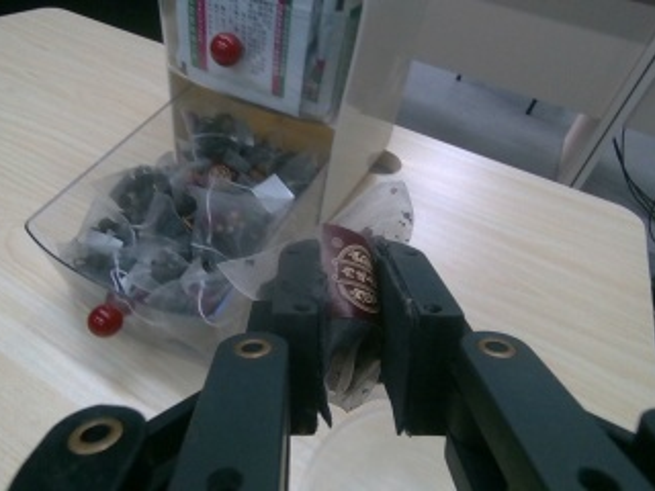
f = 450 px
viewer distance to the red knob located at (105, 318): 0.222 m
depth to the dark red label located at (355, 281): 0.098 m
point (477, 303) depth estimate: 0.322 m
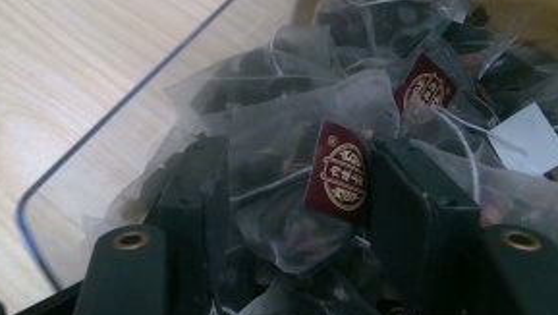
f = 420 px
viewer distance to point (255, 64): 0.124 m
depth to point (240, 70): 0.123 m
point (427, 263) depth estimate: 0.072 m
